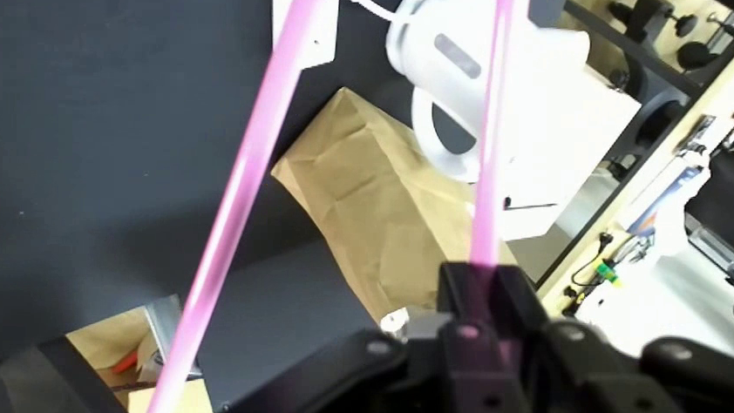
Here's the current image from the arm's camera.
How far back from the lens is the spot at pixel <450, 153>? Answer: 73.0 cm
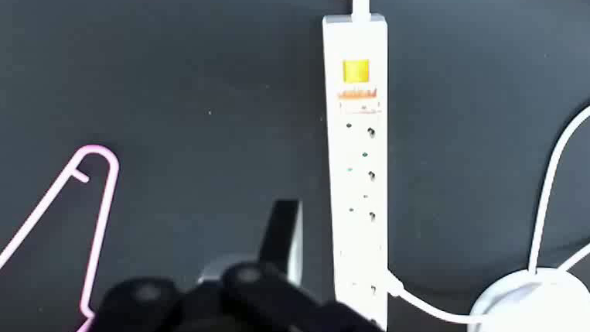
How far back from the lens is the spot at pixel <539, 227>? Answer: 56.0 cm
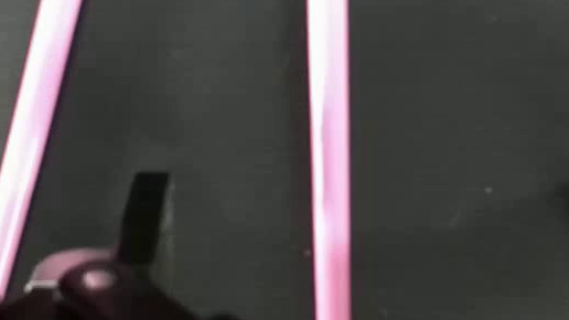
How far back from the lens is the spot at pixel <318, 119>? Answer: 16.3 cm
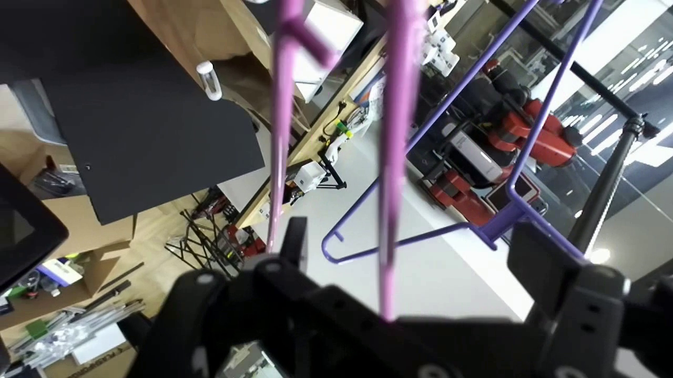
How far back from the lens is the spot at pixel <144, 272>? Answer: 364.4 cm
